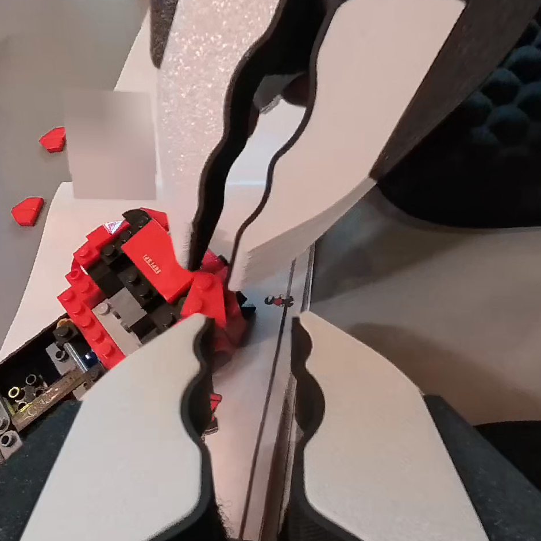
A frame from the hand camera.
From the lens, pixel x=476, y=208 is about 18 centimeters away.
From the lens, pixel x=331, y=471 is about 7 centimeters away.
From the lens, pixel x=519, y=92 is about 20 centimeters away.
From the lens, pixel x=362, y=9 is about 12 centimeters away.
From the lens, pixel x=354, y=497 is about 7 centimeters away.
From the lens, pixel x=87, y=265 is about 17 centimeters away.
